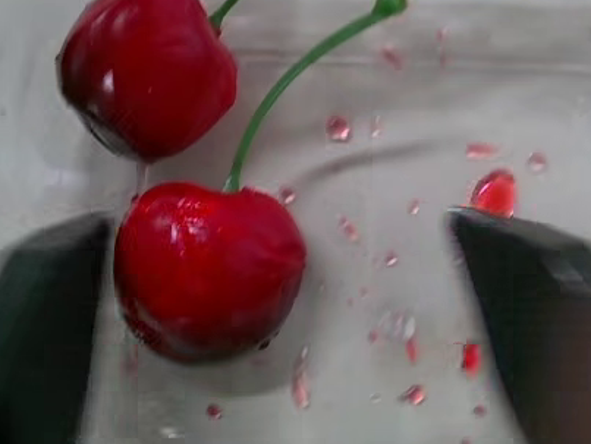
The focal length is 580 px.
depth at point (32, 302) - 6.9cm
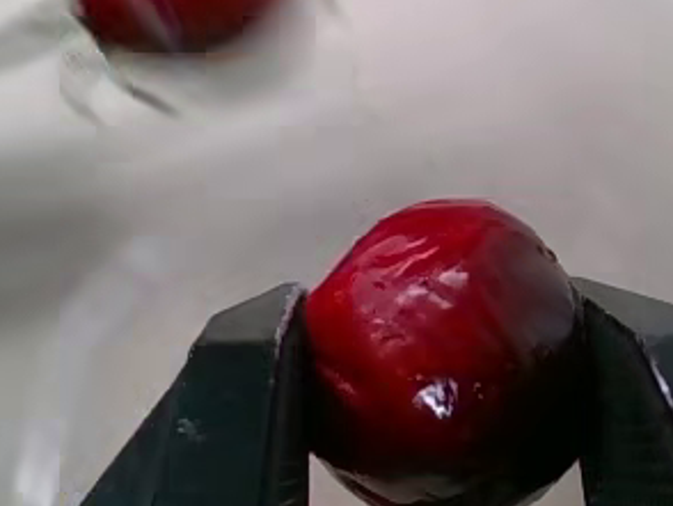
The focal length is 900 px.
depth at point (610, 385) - 8.0cm
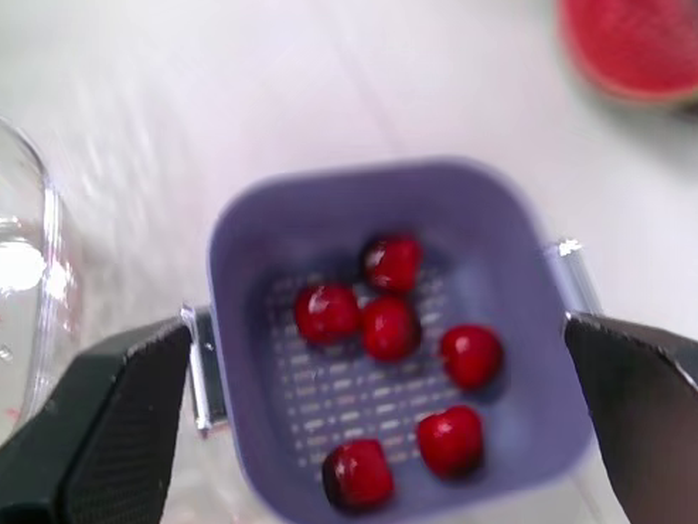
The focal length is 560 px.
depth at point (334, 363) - 25.9cm
